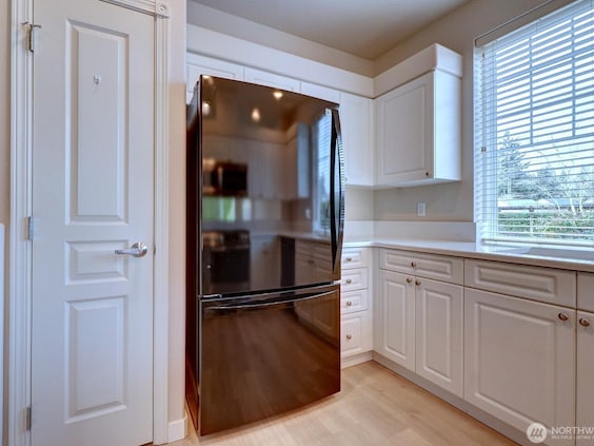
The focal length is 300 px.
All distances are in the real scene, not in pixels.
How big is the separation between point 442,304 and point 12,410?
2.07m

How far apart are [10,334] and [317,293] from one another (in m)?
1.36

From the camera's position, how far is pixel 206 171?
1395 mm

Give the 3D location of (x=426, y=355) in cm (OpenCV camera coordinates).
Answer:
(78, 81, 187)

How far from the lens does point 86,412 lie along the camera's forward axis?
51.5 inches

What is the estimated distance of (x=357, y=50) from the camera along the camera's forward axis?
9.24 ft

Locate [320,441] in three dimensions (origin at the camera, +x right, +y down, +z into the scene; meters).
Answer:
(0.11, 1.07, 1.49)

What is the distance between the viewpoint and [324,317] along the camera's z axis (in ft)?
5.70

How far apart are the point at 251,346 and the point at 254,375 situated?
16 centimetres

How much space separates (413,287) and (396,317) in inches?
10.8

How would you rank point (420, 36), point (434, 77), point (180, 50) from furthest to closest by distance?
point (420, 36)
point (434, 77)
point (180, 50)

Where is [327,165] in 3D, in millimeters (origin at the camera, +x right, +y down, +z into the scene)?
(164, -324, 1702)

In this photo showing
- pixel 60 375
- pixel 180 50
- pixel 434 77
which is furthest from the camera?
pixel 434 77

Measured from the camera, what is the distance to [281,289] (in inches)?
62.2

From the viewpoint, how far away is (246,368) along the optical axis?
149 cm

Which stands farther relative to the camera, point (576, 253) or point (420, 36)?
point (420, 36)

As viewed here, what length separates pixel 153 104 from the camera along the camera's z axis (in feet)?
4.66

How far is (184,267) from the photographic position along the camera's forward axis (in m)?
1.50

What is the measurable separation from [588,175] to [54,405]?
2841 mm

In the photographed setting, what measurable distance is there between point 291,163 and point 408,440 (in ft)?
4.88

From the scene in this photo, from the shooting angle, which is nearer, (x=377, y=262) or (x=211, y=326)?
(x=211, y=326)

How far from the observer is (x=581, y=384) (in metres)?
1.25
